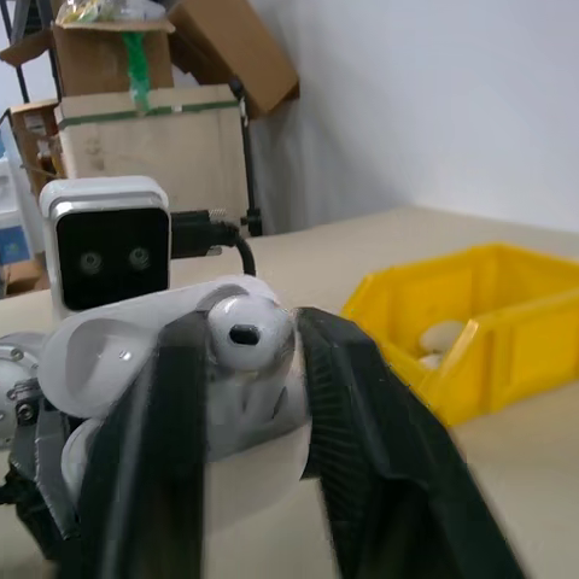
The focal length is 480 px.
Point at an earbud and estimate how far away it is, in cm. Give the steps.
Position in the image: (250, 326)
Edges: (250, 296), (250, 370)
Apparent size = 370 - 296 = 74 px
Actual size ≈ 1.5 cm
Distance = focal length · actual size / apparent size = 480 · 1.5 / 74 = 9.7 cm
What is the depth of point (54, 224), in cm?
16.6
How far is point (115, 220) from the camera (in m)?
0.173
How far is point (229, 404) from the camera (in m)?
0.099
